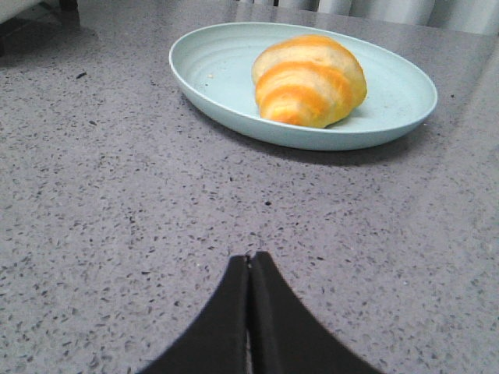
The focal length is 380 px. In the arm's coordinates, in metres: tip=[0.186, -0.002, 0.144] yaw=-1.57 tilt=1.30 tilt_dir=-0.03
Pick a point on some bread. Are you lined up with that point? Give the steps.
Bread: at (309, 80)
Where the gripper would land if it went straight down: (245, 352)
Gap right in the image ≈ 0.039 m
Gap up in the image ≈ 0.161 m
Image right, in the arm's axes = (cos(yaw), sin(yaw)) = (cos(-1.57), sin(-1.57)) = (0.001, -1.000)
Image up, in the arm's axes = (-sin(yaw), cos(yaw)) = (1.000, 0.001)
Move = gap right · image right + gap up · image up = 0.039 · (0.001, -1.000) + 0.161 · (1.000, 0.001) = (0.161, -0.039) m
New position = tip + move = (0.186, -0.002) + (0.161, -0.039) = (0.347, -0.041) m
Length of the move = √(0.161² + (-0.039)²) = 0.166 m
Lined up (within 0.02 m)? 0.166 ≥ 0.02, so no
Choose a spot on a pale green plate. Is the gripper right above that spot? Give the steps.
Pale green plate: at (227, 85)
Where the gripper would land if it went straight down: (245, 352)
Gap right in the image ≈ -0.015 m
Gap up in the image ≈ 0.222 m
Image right, in the arm's axes = (cos(yaw), sin(yaw)) = (cos(-1.57), sin(-1.57)) = (0.001, -1.000)
Image up, in the arm's axes = (-sin(yaw), cos(yaw)) = (1.000, 0.001)
Move = gap right · image right + gap up · image up = -0.015 · (0.001, -1.000) + 0.222 · (1.000, 0.001) = (0.222, 0.015) m
New position = tip + move = (0.186, -0.002) + (0.222, 0.015) = (0.408, 0.013) m
Length of the move = √(0.222² + 0.015²) = 0.223 m
Lined up (within 0.02 m)? 0.223 ≥ 0.02, so no
